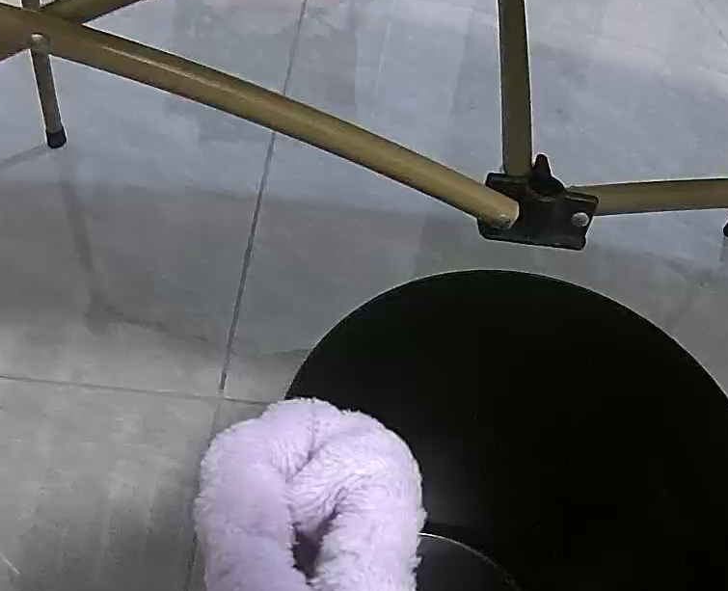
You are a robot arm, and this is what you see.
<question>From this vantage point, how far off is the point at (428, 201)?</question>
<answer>About 77.7 cm from the camera.</answer>
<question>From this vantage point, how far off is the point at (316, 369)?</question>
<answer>About 28.9 cm from the camera.</answer>
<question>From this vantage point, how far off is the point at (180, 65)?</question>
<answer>About 25.0 cm from the camera.</answer>
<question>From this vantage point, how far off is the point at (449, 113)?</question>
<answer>About 90.0 cm from the camera.</answer>
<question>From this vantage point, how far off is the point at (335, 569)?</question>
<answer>About 11.9 cm from the camera.</answer>
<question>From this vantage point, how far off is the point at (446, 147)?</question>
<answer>About 84.9 cm from the camera.</answer>
